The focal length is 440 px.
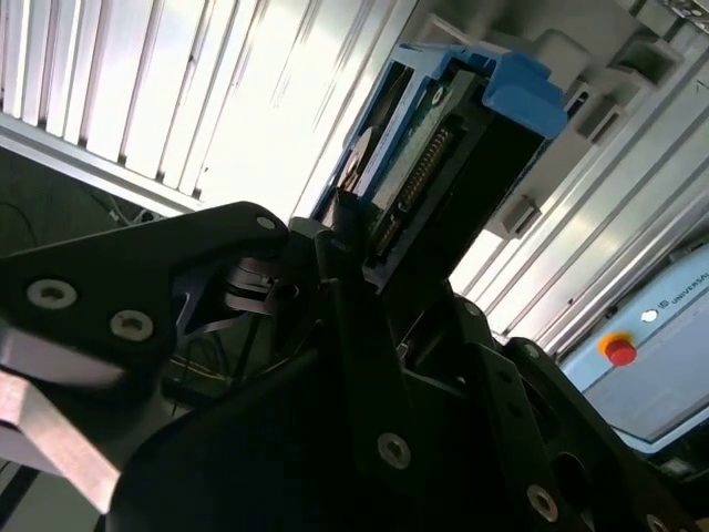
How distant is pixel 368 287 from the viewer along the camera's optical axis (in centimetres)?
10.1

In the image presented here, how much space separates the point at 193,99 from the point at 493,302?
0.39 meters

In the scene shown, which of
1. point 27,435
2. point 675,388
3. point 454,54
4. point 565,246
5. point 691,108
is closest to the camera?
point 27,435

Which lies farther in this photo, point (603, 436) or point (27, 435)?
point (603, 436)

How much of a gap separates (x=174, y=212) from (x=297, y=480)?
0.46 metres

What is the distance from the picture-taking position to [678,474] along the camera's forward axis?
187.6 cm

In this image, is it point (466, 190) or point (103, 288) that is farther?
point (466, 190)

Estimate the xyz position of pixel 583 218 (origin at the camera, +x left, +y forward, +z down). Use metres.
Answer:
(-0.245, 0.463, -0.048)

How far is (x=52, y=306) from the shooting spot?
0.215 ft

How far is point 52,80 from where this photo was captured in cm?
41.0

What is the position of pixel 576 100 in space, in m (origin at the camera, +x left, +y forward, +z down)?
(-0.192, 0.373, -0.140)

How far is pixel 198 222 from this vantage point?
9.9 centimetres

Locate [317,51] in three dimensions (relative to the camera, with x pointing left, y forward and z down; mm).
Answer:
(31, 389, -189)

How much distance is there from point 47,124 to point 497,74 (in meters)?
0.49

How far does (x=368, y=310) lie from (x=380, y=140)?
9.9cm

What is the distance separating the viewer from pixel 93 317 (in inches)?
2.64

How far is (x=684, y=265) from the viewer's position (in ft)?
1.46

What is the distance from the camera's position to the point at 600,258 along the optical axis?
488 mm

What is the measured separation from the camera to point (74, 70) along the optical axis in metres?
0.41

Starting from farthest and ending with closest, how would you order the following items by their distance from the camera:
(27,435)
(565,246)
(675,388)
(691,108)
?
(675,388), (565,246), (691,108), (27,435)

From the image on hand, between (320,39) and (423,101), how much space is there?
292mm

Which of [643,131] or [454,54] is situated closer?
[454,54]
